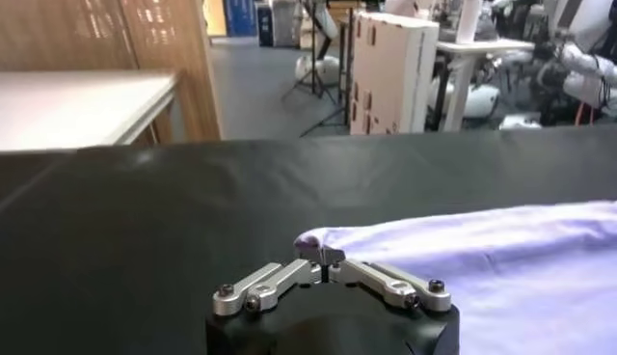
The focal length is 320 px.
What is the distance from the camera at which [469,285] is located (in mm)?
255

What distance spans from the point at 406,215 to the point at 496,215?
0.275 feet

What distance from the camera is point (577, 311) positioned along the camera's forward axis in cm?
23.1

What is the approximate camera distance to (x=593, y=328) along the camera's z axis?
22.1cm

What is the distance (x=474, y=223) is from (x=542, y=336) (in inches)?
4.16

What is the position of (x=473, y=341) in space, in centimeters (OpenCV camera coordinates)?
(11.5, 11.3, 22.0)

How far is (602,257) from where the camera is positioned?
265 millimetres

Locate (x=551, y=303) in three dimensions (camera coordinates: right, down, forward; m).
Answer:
(0.184, 0.094, 0.238)

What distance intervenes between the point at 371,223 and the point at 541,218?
0.158 m

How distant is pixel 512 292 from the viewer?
0.247m

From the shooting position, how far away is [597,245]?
0.274 m

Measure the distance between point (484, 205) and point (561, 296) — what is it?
0.116 meters

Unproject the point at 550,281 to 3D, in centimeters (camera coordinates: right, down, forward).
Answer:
(19.4, 8.2, 25.2)

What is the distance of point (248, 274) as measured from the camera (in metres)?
0.287

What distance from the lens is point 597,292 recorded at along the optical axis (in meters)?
0.241

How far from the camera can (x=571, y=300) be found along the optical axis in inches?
9.39

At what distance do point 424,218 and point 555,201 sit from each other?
15.6 centimetres

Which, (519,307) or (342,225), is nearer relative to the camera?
(519,307)

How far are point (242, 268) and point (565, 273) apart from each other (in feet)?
0.899
